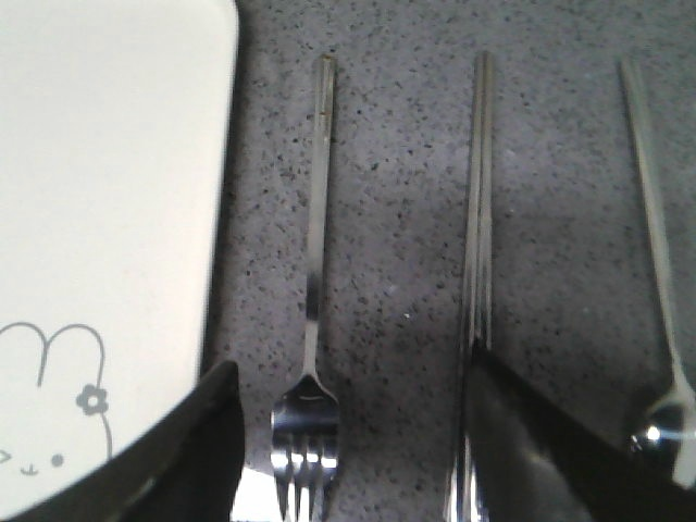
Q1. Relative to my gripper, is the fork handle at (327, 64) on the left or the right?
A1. left

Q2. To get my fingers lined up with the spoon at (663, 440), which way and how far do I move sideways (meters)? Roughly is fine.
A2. 0.11 right

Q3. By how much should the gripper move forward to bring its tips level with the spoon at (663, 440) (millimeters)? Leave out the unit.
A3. 64

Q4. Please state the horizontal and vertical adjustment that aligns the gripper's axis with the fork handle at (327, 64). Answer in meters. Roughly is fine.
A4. 0.01 left, then 0.06 up

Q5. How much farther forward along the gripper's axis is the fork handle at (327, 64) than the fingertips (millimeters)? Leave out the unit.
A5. 150

